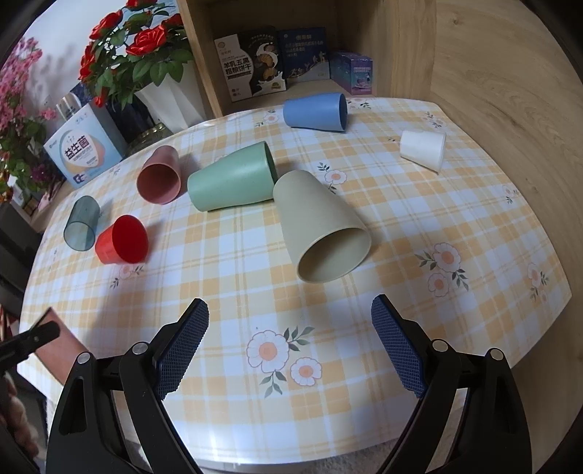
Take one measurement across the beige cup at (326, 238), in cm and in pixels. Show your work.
Real size ≈ 11.7 cm
Edges: (298, 170), (342, 276)
Size in the image = √((342 − 298)² + (276 − 170)²) = 115 px
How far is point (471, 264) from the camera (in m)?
0.197
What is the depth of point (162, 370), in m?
0.063
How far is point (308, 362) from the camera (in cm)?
17.6
